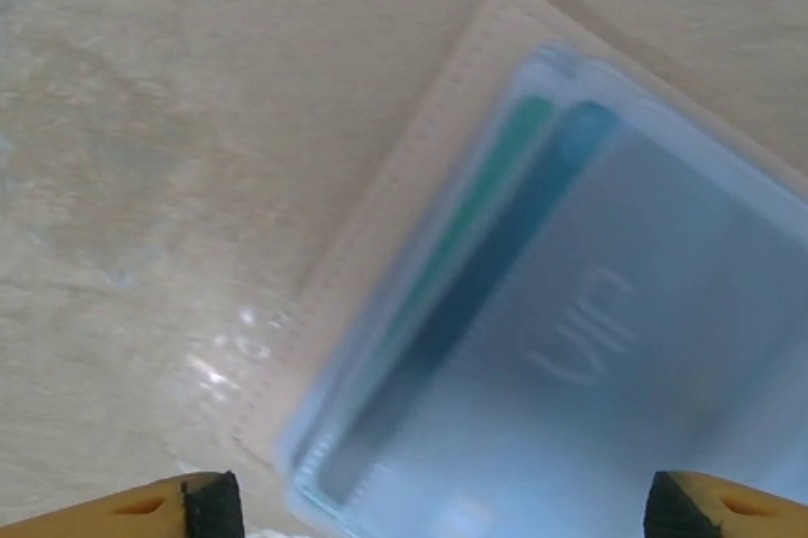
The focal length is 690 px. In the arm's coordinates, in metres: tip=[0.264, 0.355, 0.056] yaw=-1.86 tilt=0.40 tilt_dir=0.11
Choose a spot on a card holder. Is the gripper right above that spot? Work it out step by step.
Card holder: pixel (391, 227)
Going straight down, the gripper lands at: (470, 430)
Error right in the picture: about -0.017 m
Error up in the picture: about 0.036 m
Picture right, in the arm's axes = (cos(yaw), sin(yaw)) = (cos(-1.86), sin(-1.86)) = (-0.285, -0.958)
Picture up, in the arm's axes = (-sin(yaw), cos(yaw)) = (0.958, -0.285)
Move = error right * picture right + error up * picture up = -0.017 * (-0.285, -0.958) + 0.036 * (0.958, -0.285) = (0.039, 0.006) m
Goal = tip + move = (0.264, 0.355) + (0.039, 0.006) = (0.303, 0.361) m
Length of the move = sqrt(0.039^2 + 0.006^2) = 0.039 m
Lined up (within 0.02 m)? 0.039 >= 0.02, so no
